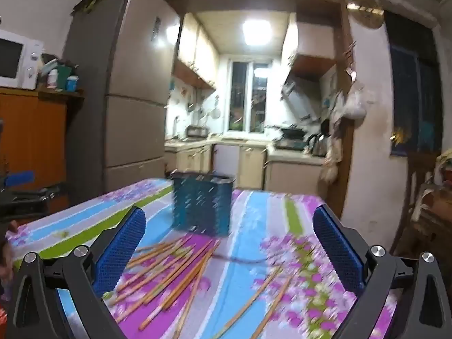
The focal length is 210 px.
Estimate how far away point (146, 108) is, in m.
1.140
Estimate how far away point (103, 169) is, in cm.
87.7
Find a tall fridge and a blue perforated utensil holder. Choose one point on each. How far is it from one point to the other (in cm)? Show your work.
Tall fridge: pixel (122, 51), depth ≈ 86.8 cm
Blue perforated utensil holder: pixel (201, 195), depth ≈ 45.5 cm
Offset in the image plane ≈ 74.3 cm
Depth offset = 86.8 − 45.5 = 41.3 cm
Straight-line distance = √(offset in the image plane² + depth offset²) = √(74.3² + 41.3²) = 85.0 cm
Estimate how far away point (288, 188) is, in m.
1.663
